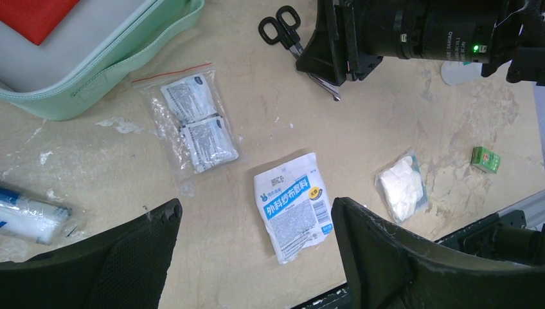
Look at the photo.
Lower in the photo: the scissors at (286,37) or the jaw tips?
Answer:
the jaw tips
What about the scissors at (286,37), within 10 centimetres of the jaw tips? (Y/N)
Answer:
N
